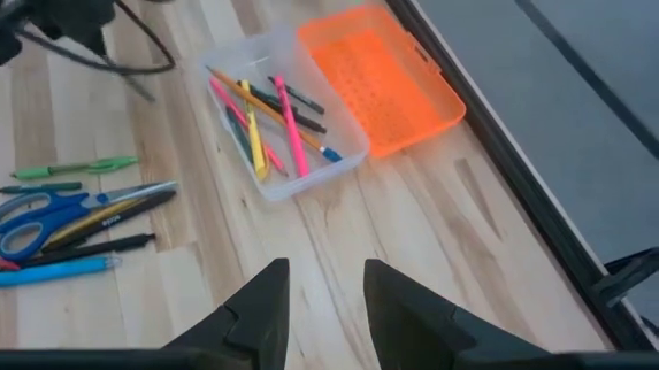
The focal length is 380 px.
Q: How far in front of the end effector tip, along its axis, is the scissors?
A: 258 millimeters
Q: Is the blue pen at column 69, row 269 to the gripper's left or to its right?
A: left
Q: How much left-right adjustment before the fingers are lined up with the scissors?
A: 272 millimeters to the left
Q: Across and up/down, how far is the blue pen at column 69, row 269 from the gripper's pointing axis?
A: 230 millimeters to the left, then 128 millimeters down
